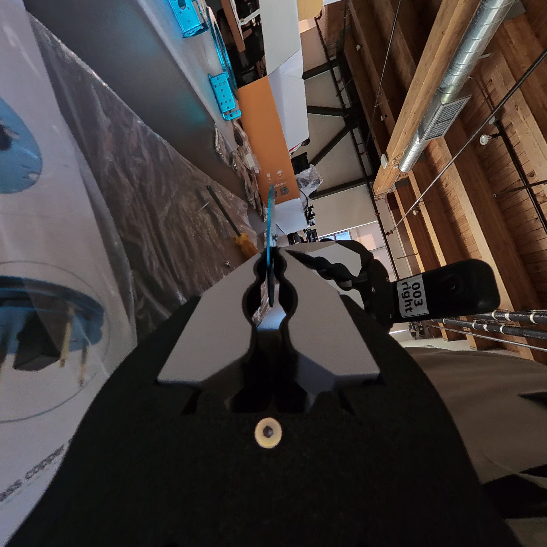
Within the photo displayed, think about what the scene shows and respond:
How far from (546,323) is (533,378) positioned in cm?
328.2

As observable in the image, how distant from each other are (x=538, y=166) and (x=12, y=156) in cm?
367.8

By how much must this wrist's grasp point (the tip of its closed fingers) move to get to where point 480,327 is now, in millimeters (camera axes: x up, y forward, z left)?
(-812, 3238, -3058)

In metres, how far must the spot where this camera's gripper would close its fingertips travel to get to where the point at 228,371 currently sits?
0.10

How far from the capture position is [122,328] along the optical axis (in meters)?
0.10

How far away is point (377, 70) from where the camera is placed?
5.00 m

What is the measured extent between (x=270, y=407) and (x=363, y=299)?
131 mm

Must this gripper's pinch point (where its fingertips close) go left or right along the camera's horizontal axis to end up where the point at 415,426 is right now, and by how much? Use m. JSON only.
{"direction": "right", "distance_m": 0.034}

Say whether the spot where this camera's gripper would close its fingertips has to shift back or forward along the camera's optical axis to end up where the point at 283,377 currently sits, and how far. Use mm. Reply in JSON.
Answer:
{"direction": "forward", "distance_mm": 67}

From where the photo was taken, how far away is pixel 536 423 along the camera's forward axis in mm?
193

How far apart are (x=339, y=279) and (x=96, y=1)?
250 mm

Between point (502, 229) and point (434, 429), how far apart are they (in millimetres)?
4477

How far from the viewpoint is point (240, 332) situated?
0.258 ft

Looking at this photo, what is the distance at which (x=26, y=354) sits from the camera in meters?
0.07

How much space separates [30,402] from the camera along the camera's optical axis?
6.5 centimetres

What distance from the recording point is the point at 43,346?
7.2 cm

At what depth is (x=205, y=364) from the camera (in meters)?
0.07

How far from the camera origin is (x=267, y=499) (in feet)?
0.14

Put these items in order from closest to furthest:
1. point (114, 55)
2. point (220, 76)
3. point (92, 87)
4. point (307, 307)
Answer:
1. point (307, 307)
2. point (92, 87)
3. point (114, 55)
4. point (220, 76)

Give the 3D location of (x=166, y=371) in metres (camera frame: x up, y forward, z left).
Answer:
(-0.028, 0.066, 0.031)

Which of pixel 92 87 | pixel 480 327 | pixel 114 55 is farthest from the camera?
pixel 480 327

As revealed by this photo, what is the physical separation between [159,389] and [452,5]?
13.059ft

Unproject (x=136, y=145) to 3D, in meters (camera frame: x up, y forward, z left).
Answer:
(0.078, 0.140, 0.084)

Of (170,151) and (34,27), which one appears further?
(170,151)

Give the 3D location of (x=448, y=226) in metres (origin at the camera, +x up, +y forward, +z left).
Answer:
(0.897, 4.421, -3.367)

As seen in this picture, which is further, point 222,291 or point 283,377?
point 283,377

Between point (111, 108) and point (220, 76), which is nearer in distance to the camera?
point (111, 108)
